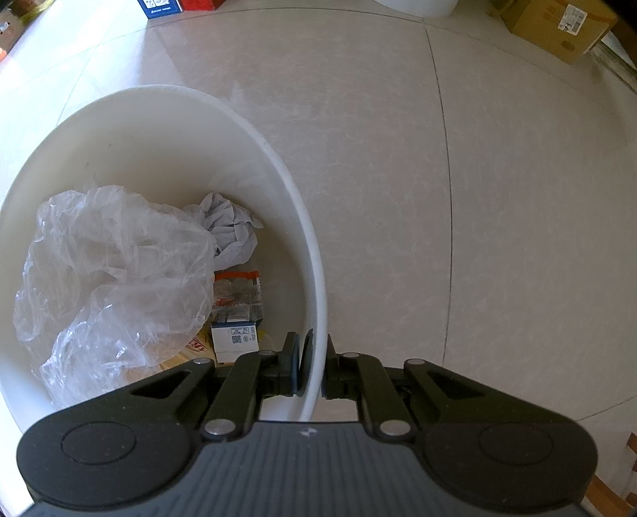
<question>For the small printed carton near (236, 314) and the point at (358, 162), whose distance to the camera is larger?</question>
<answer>The point at (358, 162)</answer>
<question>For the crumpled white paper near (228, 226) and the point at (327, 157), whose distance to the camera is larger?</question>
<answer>The point at (327, 157)</answer>
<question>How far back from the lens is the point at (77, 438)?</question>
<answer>4.3 cm</answer>
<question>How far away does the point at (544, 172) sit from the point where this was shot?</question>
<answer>36.7 cm</answer>
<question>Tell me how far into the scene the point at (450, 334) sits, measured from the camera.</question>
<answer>37.4 cm</answer>
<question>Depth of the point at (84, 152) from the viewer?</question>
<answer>14.7 cm</answer>
